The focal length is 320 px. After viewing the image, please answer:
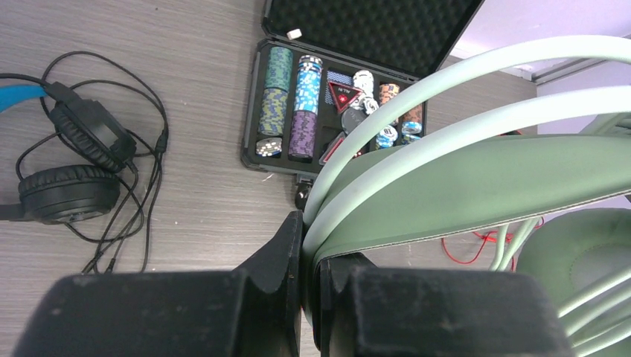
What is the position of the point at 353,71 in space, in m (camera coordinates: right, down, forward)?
(0.068, -0.192, 0.568)

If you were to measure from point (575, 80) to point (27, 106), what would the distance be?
1084 millimetres

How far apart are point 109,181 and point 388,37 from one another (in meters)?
0.488

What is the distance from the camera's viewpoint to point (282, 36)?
1.695 ft

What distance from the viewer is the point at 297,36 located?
51.9 cm

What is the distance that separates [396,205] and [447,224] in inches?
0.58

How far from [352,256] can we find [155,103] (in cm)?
49.2

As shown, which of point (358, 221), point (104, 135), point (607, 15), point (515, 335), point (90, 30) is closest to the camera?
point (515, 335)

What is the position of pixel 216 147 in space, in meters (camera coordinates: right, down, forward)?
(-0.159, -0.053, 0.520)

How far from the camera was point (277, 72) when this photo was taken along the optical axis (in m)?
0.498

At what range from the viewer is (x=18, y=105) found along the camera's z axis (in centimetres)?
43.0

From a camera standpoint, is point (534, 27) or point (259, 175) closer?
point (259, 175)

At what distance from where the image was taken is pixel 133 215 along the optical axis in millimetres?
466

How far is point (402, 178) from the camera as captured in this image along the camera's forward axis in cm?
9.8

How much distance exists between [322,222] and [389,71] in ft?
1.821

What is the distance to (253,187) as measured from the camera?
53.5cm

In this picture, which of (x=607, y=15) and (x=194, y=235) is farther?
(x=607, y=15)

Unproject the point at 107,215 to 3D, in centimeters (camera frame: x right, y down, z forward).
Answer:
(-29.6, 5.0, 45.4)

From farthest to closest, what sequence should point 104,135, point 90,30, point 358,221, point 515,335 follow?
point 90,30 > point 104,135 > point 358,221 > point 515,335

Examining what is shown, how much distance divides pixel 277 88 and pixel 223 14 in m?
0.179

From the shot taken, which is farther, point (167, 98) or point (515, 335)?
point (167, 98)

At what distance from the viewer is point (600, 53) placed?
0.085 metres

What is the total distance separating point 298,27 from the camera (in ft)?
1.718
